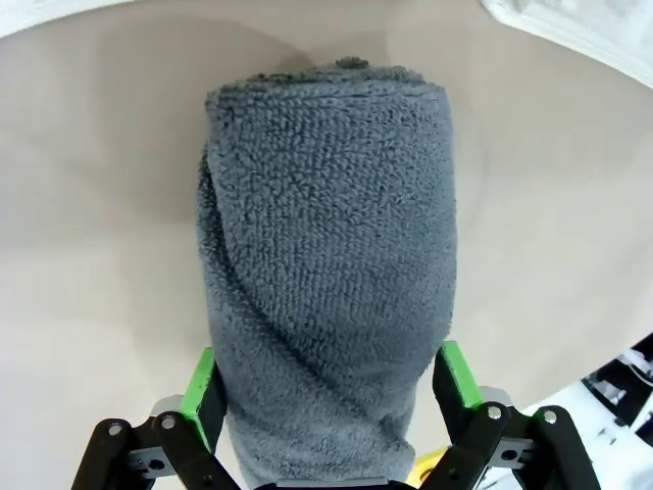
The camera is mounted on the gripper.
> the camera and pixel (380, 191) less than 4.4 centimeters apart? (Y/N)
N
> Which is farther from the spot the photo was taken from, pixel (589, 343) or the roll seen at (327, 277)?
Pixel (589, 343)
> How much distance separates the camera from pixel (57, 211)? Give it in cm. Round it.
Approx. 13 centimeters
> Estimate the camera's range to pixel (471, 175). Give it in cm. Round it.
Approx. 19 centimeters
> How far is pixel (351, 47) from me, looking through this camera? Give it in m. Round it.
Approx. 0.15 meters
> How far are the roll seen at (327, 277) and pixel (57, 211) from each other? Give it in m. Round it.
Approx. 0.13 meters
